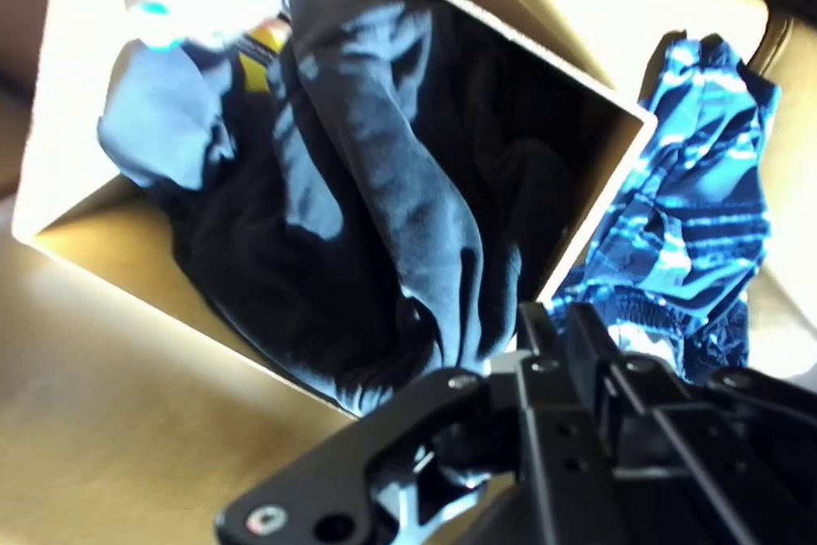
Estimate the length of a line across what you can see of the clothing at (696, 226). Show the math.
Physical size ≈ 30.9 cm
Edges: (644, 341), (764, 80)
Size in the image = √((764 - 644)² + (341 - 80)²) = 287 px
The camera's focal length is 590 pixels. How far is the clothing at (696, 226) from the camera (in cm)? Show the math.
Distance = focal length · physical size / size in the image = 590 · 30.9 / 287 = 63.5 cm
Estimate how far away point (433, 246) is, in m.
0.416
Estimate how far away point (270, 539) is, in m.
0.080
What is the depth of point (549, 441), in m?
0.095
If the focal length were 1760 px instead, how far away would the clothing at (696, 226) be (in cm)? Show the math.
Distance = focal length · physical size / size in the image = 1760 · 30.9 / 287 = 189.5 cm
